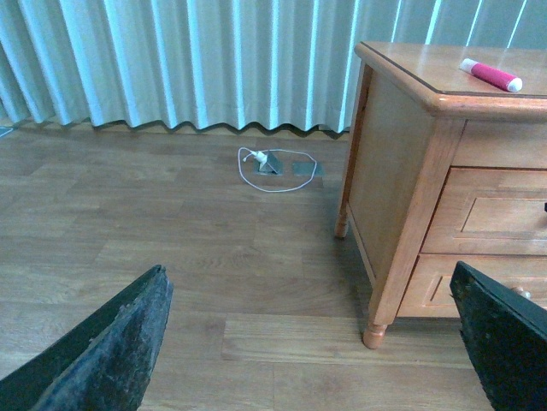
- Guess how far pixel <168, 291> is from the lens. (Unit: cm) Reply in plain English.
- Judging by eye, pixel <168, 291> is 10.1 cm from the camera.
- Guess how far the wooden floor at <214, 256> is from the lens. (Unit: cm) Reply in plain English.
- Judging by eye, the wooden floor at <214, 256> is 90.9 cm from the camera.
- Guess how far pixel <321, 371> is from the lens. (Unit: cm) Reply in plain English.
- Judging by eye, pixel <321, 371> is 64.5 cm from the camera.
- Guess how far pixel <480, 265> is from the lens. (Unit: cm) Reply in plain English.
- Judging by eye, pixel <480, 265> is 53.8 cm from the camera.
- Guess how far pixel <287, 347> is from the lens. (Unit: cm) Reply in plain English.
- Judging by eye, pixel <287, 347> is 68.7 cm from the camera.
